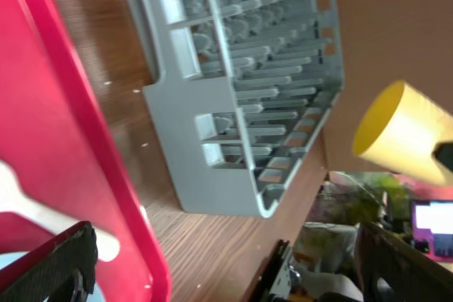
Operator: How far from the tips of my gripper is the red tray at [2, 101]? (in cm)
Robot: 20.0 cm.
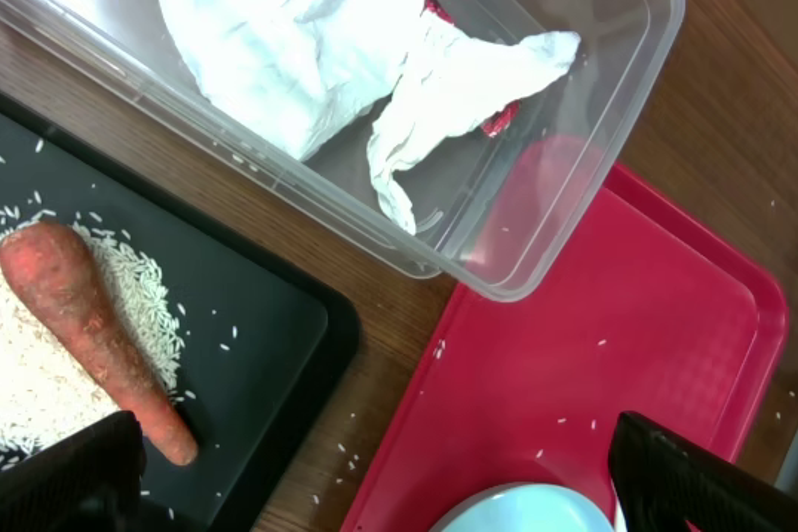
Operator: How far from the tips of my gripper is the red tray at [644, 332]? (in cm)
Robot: 34.5 cm.
